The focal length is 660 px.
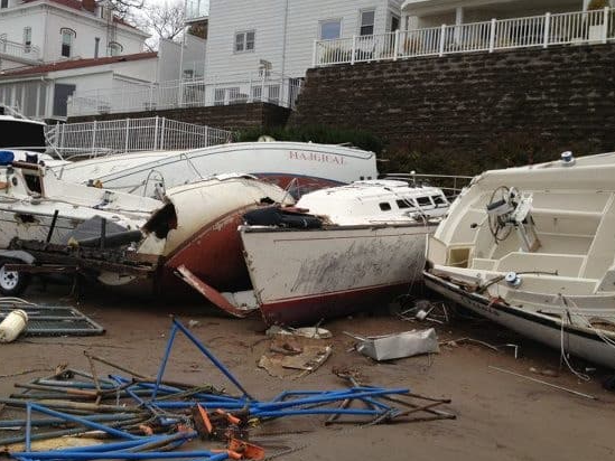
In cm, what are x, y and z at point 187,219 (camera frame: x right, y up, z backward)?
(-198, 18, -1085)

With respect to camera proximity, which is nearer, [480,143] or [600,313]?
[600,313]

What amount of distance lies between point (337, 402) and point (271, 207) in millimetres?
4099

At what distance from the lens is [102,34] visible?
1680 inches

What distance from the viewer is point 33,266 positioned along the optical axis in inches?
394

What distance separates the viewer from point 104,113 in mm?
27678

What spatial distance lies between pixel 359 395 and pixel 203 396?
4.63 ft

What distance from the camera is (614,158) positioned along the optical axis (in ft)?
33.3

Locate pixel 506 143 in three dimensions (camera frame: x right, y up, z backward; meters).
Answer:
(5.34, 2.34, -18.07)

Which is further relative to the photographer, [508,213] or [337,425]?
[508,213]

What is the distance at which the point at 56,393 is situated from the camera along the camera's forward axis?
5.79 meters

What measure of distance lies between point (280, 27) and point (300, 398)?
23728 millimetres

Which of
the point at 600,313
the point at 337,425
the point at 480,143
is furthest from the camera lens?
the point at 480,143

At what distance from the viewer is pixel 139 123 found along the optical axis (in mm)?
22324

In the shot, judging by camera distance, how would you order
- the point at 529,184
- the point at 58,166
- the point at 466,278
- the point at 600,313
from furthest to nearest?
the point at 58,166, the point at 529,184, the point at 466,278, the point at 600,313

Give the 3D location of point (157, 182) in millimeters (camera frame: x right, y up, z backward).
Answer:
(-3365, 1066, -14704)

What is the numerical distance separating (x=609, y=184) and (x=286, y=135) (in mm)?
11498

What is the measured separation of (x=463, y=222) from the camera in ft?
37.8

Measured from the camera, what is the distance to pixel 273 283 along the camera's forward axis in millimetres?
9318

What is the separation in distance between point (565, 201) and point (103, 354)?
24.6 ft

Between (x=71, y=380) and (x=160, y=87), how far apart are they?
74.4 feet

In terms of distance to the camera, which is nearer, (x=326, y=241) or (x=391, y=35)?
(x=326, y=241)

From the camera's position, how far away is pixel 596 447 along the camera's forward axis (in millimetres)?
5911
